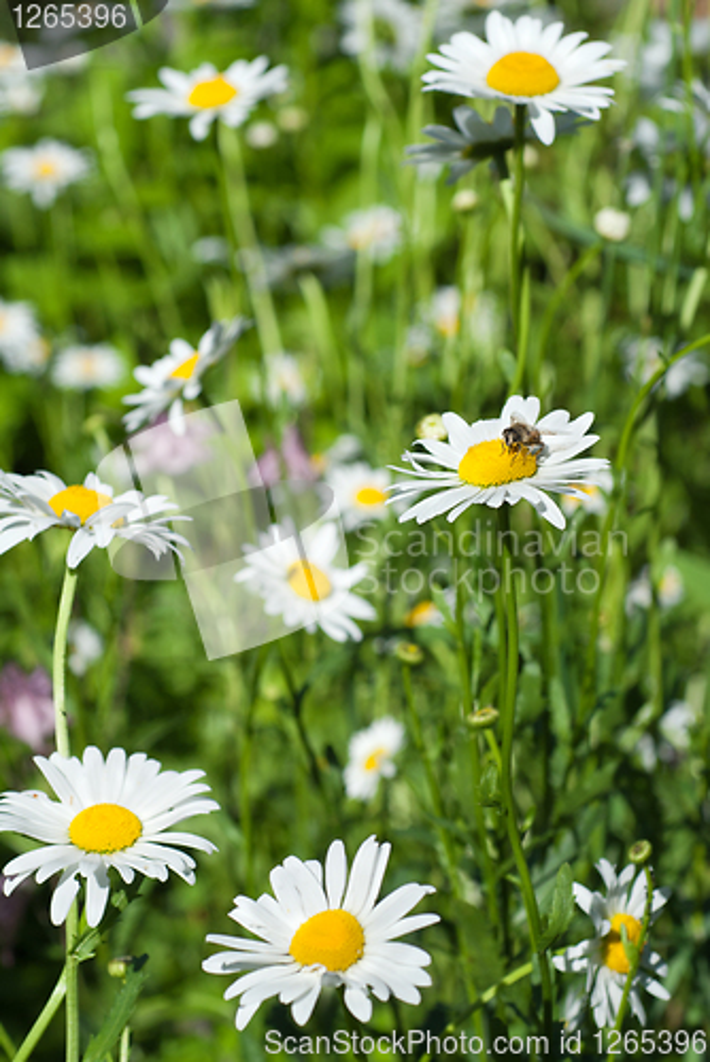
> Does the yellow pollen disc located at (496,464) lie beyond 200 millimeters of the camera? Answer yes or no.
yes
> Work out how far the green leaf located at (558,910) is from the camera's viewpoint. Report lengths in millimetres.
327 millimeters
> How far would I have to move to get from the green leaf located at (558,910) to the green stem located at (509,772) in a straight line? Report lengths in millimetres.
33 millimeters
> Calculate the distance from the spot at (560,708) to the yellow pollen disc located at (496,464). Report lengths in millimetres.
121 millimeters
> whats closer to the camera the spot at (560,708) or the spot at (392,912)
the spot at (392,912)
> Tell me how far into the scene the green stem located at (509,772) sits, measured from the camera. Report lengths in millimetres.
342 millimeters
